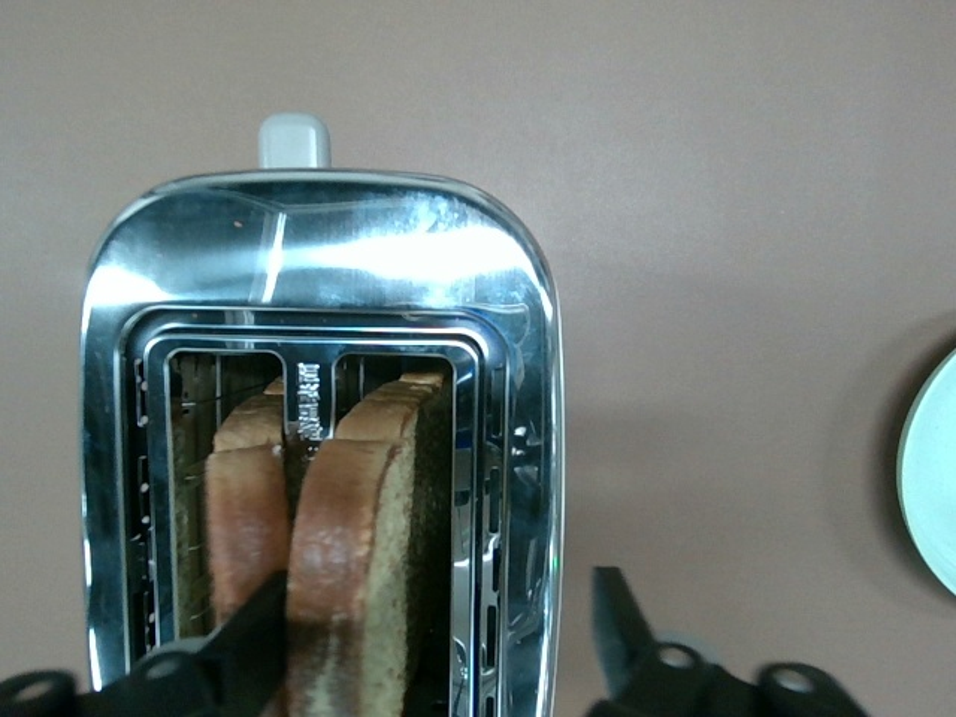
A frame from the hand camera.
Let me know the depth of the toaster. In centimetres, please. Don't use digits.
seventeen centimetres
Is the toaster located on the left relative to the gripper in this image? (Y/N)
Y
